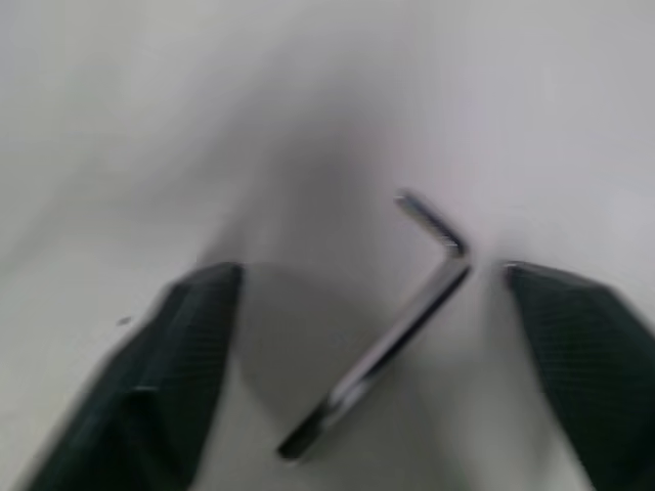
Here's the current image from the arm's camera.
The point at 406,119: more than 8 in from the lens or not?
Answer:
nope
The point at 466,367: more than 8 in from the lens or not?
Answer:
nope
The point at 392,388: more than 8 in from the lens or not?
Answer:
nope
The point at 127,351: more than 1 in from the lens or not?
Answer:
yep
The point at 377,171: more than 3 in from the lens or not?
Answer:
yep
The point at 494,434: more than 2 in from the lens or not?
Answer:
yep
